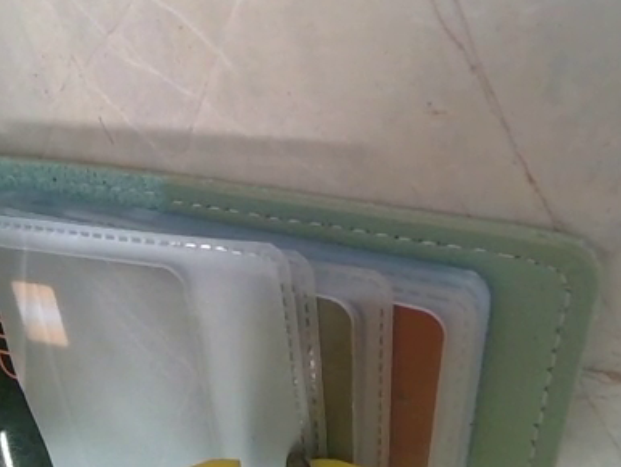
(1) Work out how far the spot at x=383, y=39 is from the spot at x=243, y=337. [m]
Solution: 0.043
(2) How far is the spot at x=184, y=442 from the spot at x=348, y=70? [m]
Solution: 0.063
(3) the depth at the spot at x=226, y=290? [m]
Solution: 0.085
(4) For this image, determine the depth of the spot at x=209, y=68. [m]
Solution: 0.082
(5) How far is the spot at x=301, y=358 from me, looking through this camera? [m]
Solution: 0.085
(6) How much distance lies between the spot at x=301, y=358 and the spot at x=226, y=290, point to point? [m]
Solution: 0.014
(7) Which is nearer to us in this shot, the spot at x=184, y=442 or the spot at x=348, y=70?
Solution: spot at x=348, y=70
